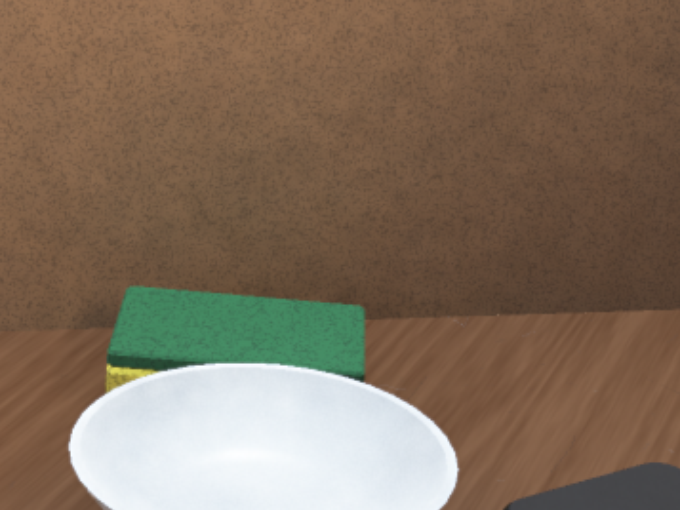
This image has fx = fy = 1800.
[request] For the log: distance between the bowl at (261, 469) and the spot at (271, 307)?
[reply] 0.081 m.
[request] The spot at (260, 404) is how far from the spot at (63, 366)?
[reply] 0.088 m.
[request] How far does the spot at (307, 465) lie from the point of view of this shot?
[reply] 0.578 m.
